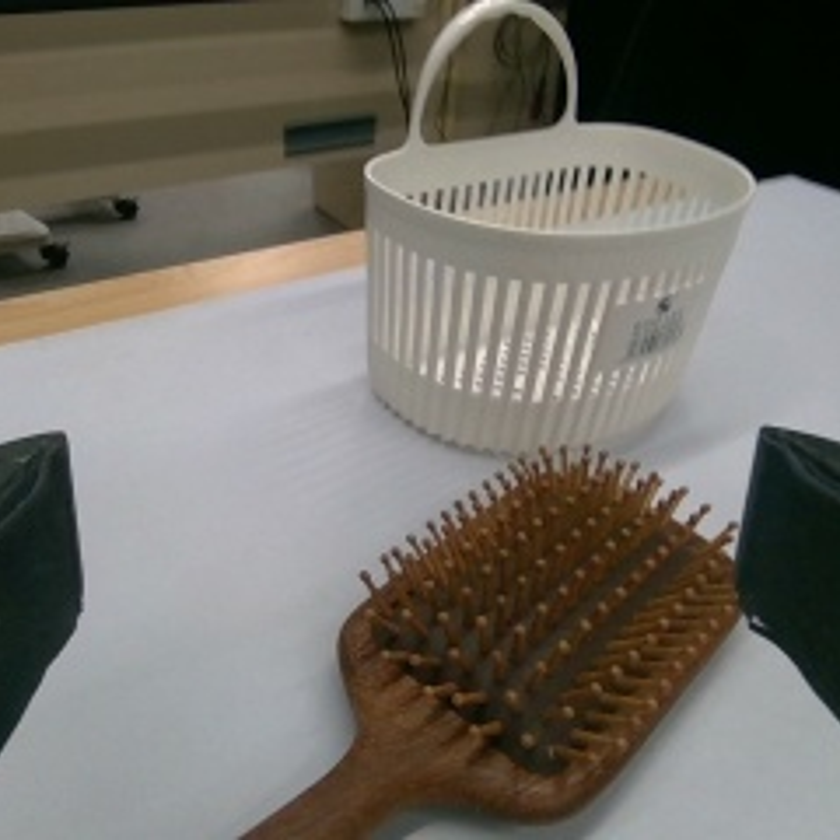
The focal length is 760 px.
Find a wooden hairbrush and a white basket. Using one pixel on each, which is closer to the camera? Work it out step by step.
Wooden hairbrush: at (537, 631), depth ≈ 21.2 cm
White basket: at (491, 271), depth ≈ 26.8 cm
Comparison: 21.2 < 26.8
Closer: wooden hairbrush
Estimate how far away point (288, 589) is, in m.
0.257
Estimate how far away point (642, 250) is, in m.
0.261
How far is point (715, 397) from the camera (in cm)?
35.7
